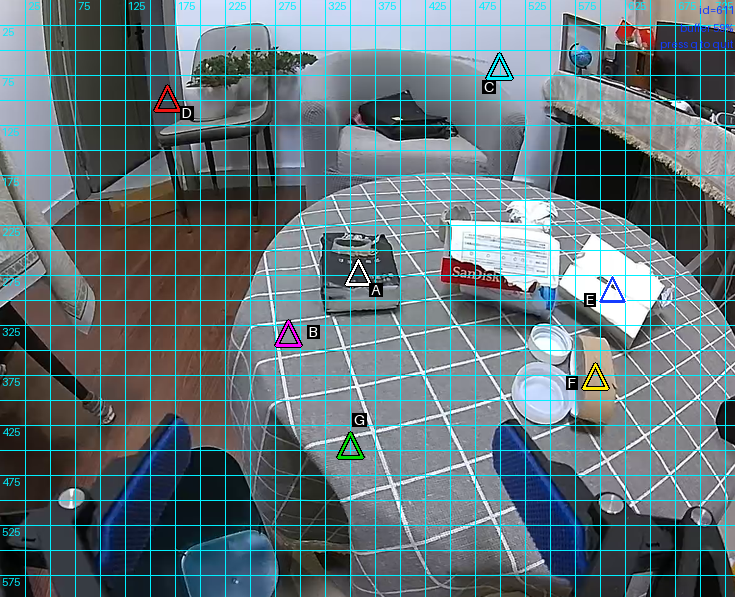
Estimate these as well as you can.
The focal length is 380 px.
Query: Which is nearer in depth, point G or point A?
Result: Point G.
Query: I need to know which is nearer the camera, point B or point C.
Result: Point B.
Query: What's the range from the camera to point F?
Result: 189mm.
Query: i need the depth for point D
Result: 2492mm.
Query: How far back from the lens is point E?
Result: 248mm.
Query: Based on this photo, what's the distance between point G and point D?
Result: 3302mm.
